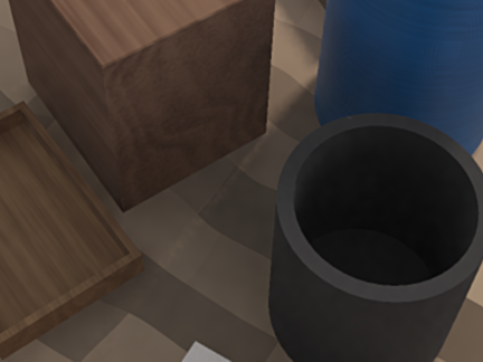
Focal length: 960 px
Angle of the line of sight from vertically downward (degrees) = 33
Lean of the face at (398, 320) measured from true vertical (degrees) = 0
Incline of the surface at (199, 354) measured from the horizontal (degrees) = 0
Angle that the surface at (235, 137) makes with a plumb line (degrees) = 0
